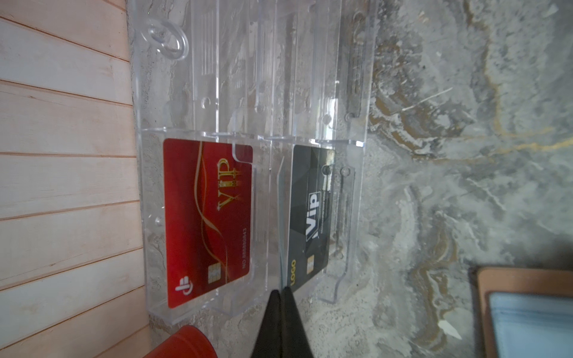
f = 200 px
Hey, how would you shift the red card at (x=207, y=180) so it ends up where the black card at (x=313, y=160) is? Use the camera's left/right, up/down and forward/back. 6 cm to the right / 1 cm up / 1 cm forward
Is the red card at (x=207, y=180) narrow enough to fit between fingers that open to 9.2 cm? yes
